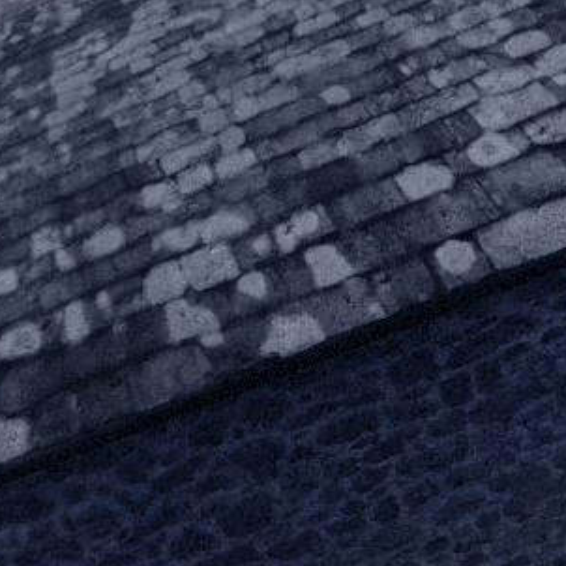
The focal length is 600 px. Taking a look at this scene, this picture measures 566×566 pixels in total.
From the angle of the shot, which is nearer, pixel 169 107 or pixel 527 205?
pixel 527 205

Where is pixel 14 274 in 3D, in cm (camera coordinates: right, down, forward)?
(-212, -6, 453)

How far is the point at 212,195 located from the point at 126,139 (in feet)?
3.29

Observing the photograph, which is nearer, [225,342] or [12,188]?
[225,342]

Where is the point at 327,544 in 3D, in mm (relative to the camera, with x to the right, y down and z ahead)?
(258, 1812, 4889)

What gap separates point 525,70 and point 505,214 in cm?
126

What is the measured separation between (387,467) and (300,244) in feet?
5.49

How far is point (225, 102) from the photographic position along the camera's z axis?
489 centimetres

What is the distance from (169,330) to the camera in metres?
4.21

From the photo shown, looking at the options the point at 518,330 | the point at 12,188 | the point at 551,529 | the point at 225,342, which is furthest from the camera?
the point at 551,529

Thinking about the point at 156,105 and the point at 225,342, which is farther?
the point at 156,105

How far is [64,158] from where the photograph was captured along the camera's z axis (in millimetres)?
4888

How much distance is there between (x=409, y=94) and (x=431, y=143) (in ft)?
1.58

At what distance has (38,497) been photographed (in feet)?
14.3

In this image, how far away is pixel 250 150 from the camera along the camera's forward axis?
4683 mm

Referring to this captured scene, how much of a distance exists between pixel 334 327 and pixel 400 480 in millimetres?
1373

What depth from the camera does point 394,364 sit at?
175 inches

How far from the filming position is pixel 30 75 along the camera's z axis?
540 cm

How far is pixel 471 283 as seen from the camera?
409 cm

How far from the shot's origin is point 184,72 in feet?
16.7

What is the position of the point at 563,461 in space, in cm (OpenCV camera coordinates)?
(191, 118, 495)

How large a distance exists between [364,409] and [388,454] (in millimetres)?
397

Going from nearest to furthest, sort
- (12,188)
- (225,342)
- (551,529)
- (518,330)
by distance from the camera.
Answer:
(225,342) → (518,330) → (12,188) → (551,529)
